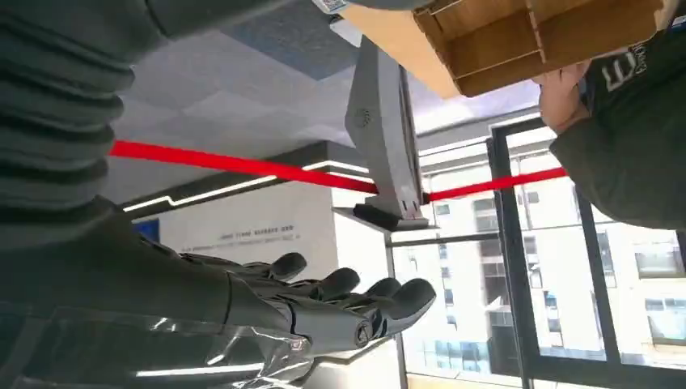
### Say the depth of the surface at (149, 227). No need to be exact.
5.12 m

